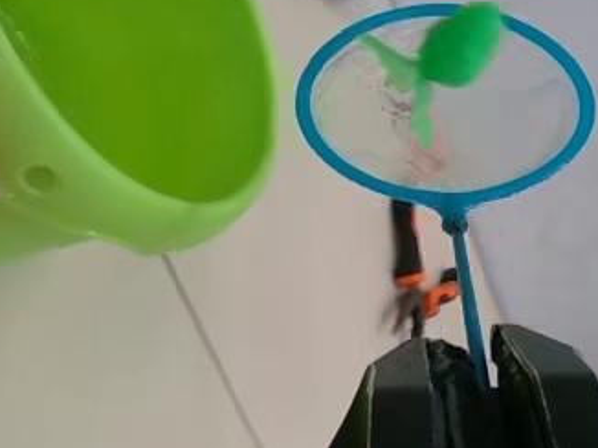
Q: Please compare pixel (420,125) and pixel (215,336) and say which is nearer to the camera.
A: pixel (420,125)
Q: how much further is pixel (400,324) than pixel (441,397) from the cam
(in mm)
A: roughly 406 mm
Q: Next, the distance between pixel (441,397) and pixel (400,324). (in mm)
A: roughly 413 mm
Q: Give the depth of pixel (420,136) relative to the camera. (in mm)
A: roughly 172 mm
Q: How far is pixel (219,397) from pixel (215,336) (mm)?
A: roughly 26 mm
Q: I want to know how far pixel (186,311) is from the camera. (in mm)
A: roughly 310 mm
